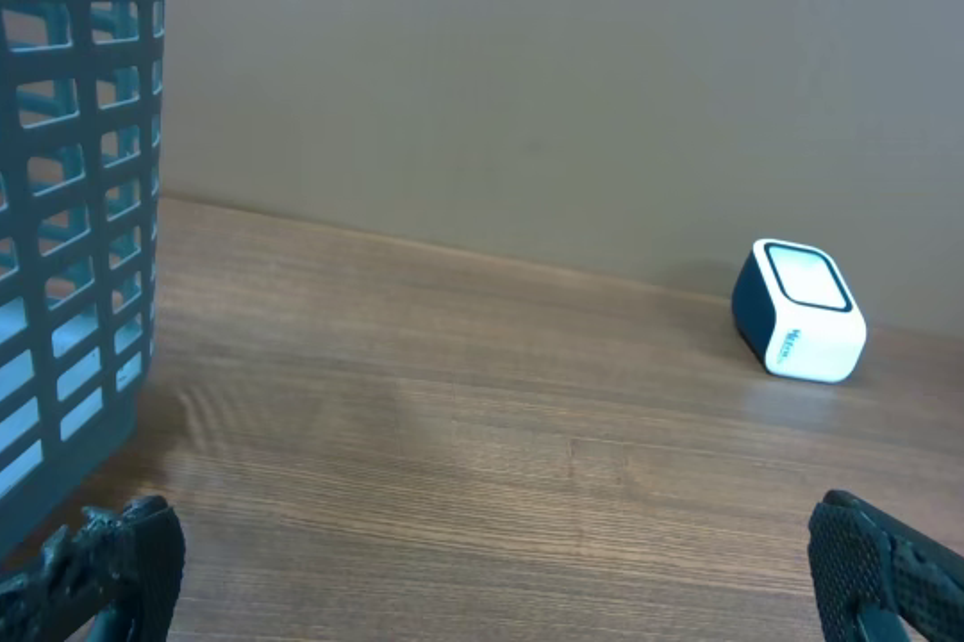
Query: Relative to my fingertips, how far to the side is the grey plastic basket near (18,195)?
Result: 0.158 m left
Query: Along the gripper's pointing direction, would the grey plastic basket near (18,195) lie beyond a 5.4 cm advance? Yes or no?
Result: yes
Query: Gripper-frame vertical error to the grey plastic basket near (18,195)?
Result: 0.028 m up
